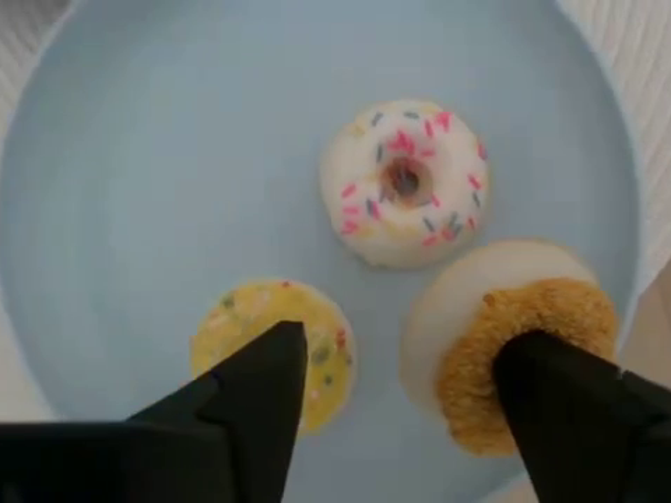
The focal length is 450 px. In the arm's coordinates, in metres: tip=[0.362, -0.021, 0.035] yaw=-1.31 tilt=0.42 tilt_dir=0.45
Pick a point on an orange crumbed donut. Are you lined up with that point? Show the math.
Orange crumbed donut: at (467, 398)
Going straight down, the gripper lands at: (398, 331)
Gap right in the image ≈ 0.014 m
Gap up in the image ≈ -0.012 m
Image right, in the arm's axes = (cos(yaw), sin(yaw)) = (cos(-1.31), sin(-1.31)) = (0.258, -0.966)
Image up, in the arm's axes = (-sin(yaw), cos(yaw)) = (0.966, 0.258)
Move = gap right × image right + gap up × image up = 0.014 × (0.258, -0.966) + (-0.012) × (0.966, 0.258) = (-0.008, -0.017) m
New position = tip + move = (0.362, -0.021) + (-0.008, -0.017) = (0.354, -0.038) m
Length of the move = √((-0.008)² + (-0.017)²) = 0.019 m
Lined up (within 0.02 m)? 0.019 < 0.02, so yes
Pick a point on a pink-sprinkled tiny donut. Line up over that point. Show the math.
Pink-sprinkled tiny donut: at (404, 182)
Going straight down, the gripper lands at: (398, 331)
Gap right in the image ≈ 0.002 m
Gap up in the image ≈ 0.040 m
Image right, in the arm's axes = (cos(yaw), sin(yaw)) = (cos(-1.31), sin(-1.31)) = (0.258, -0.966)
Image up, in the arm's axes = (-sin(yaw), cos(yaw)) = (0.966, 0.258)
Move = gap right × image right + gap up × image up = 0.002 × (0.258, -0.966) + 0.040 × (0.966, 0.258) = (0.039, 0.008) m
New position = tip + move = (0.362, -0.021) + (0.039, 0.008) = (0.401, -0.013) m
Length of the move = √(0.039² + 0.008²) = 0.040 m
Lined up already (within 0.02 m)? 0.040 ≥ 0.02, so no
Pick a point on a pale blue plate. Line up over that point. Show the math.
Pale blue plate: at (146, 182)
Going straight down, the gripper lands at: (398, 331)
Gap right in the image ≈ -0.081 m
Gap up in the image ≈ 0.043 m
Image right, in the arm's axes = (cos(yaw), sin(yaw)) = (cos(-1.31), sin(-1.31)) = (0.258, -0.966)
Image up, in the arm's axes = (-sin(yaw), cos(yaw)) = (0.966, 0.258)
Move = gap right × image right + gap up × image up = -0.081 × (0.258, -0.966) + 0.043 × (0.966, 0.258) = (0.021, 0.089) m
New position = tip + move = (0.362, -0.021) + (0.021, 0.089) = (0.383, 0.068) m
Length of the move = √(0.021² + 0.089²) = 0.091 m
Lined up already (within 0.02 m)? 0.091 ≥ 0.02, so no
